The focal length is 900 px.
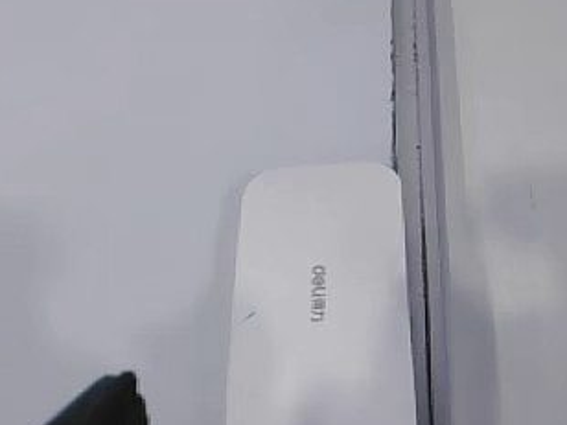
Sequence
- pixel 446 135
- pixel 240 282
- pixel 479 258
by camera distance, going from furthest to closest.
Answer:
pixel 446 135 → pixel 479 258 → pixel 240 282

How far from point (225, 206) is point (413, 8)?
0.15 meters

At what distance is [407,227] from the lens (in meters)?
0.36

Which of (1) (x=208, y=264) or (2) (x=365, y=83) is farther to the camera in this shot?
(2) (x=365, y=83)

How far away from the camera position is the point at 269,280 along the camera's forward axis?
31.6cm

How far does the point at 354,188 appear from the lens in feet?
1.12

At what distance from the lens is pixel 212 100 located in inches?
16.68

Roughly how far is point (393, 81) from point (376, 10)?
5.2 centimetres

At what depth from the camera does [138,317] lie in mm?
355

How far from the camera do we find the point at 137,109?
16.78 inches

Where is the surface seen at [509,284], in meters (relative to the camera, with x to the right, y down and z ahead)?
(0.089, 0.028, 0.350)

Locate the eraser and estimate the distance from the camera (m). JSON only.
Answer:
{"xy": [321, 350], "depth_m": 0.296}

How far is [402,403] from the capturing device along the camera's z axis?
0.28 meters

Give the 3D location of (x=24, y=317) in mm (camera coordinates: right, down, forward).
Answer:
(-99, 41, 362)

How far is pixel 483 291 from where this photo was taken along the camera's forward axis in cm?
34.9

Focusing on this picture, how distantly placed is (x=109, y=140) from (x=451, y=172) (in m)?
0.15

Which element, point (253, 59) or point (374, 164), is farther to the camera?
point (253, 59)

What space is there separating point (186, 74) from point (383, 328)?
190 millimetres
